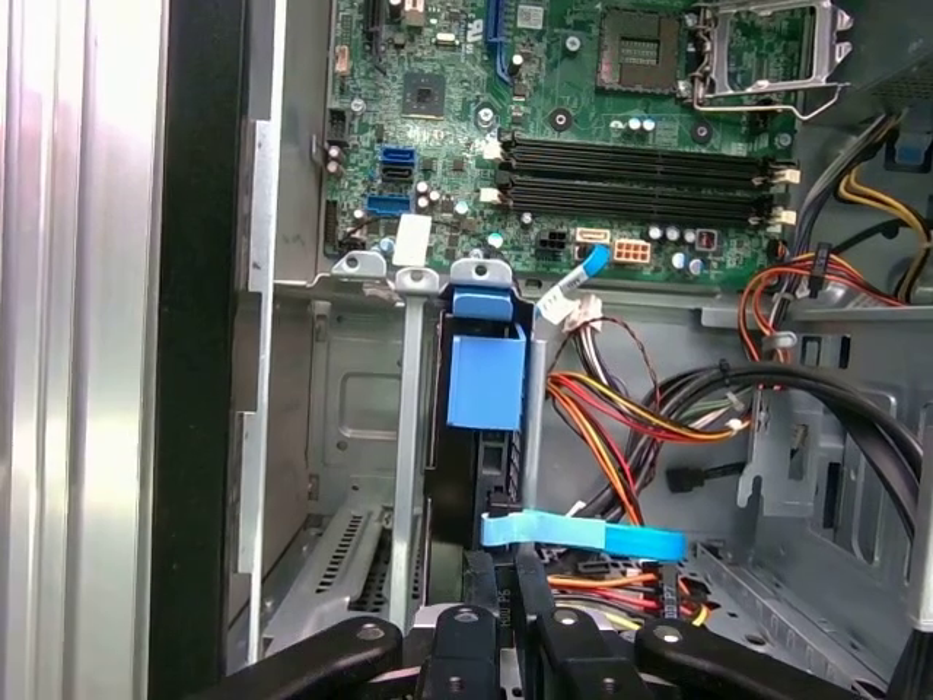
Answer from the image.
Quick check: width of the chip located at <423, 88>?
Answer: Around 2 centimetres across.
Estimate the camera's range to the chip located at <423, 88>.
Answer: It's 30 centimetres away.
